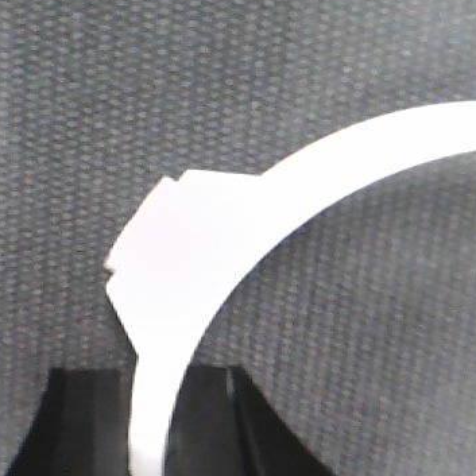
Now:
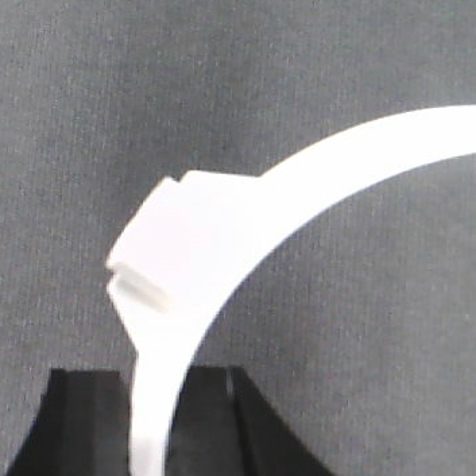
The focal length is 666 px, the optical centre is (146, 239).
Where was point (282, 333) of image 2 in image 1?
[398, 382]
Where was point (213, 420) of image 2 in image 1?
on the gripper
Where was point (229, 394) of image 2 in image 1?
on the gripper
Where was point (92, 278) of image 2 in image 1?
out of view
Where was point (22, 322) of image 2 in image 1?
out of view
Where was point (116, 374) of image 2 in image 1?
on the gripper
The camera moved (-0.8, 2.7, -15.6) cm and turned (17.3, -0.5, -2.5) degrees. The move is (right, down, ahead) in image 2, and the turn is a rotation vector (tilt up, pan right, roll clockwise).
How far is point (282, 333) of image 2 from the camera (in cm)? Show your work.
In image 1: (398, 382)
Lens distortion: small
Without the rotation = (398, 382) rotated by (-17.3, 0.5, 2.5) degrees = (425, 629)
Disparity in y = 629 − 333 = 296 px
Pixels from centre = 629 − 239 = 390 px
Depth = (focal length × move down − pixels from centre × move ahead) / disparity = (666 × 2.7 − 390 × (-15.6)) / 296 = (1798.2 − (-6084)) / 296 = 7882.2 / 296 = 26.6 cm
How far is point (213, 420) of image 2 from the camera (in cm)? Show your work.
In image 1: it moves with the camera, so can't triangulate
Estimated depth ≈ 9.7 cm
